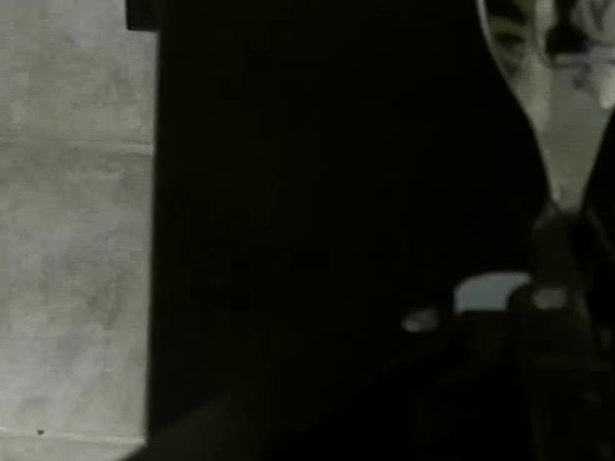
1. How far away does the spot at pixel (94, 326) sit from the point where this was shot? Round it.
about 98cm
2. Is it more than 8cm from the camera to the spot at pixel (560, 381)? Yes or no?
yes
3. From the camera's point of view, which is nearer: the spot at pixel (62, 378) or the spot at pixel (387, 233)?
the spot at pixel (387, 233)
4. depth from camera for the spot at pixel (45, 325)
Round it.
about 99cm
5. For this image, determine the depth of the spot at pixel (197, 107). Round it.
about 18cm
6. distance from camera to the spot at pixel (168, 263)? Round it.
about 19cm
